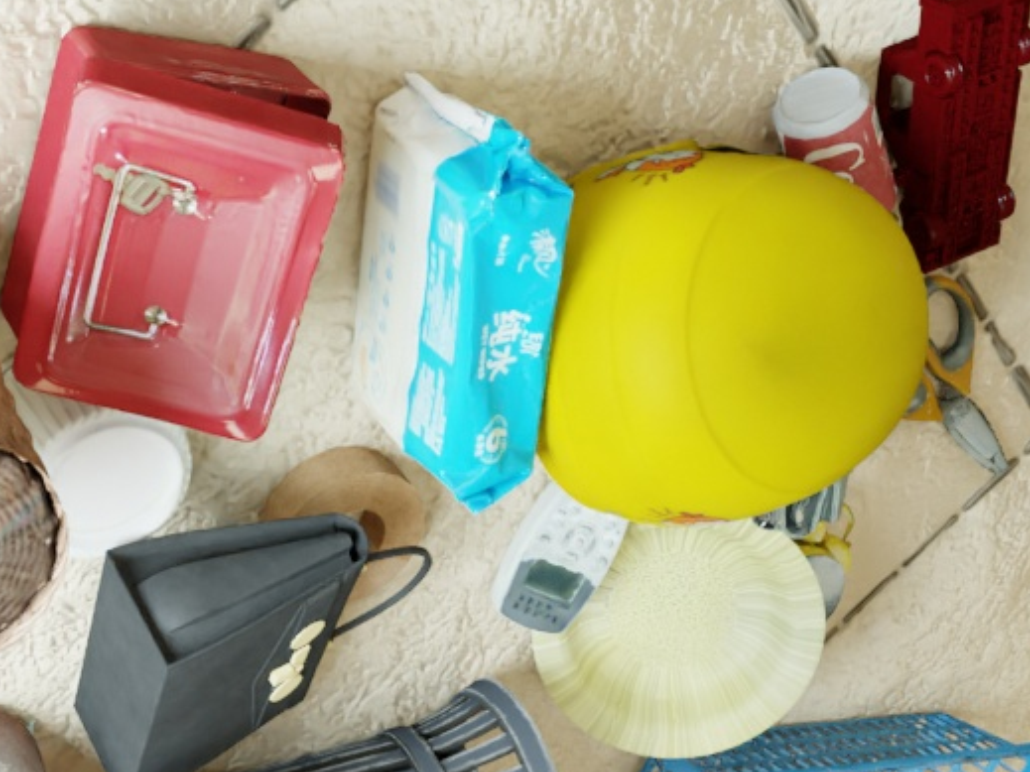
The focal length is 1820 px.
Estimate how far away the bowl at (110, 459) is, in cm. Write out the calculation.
Edges: (9, 361), (77, 558)
True size ≈ 10.4 cm
Apparent size = √((77 - 9)² + (558 - 361)²) = 208 px
Distance from the camera = focal length × true size / apparent size = 1820 × 10.4 / 208 = 91.0 cm
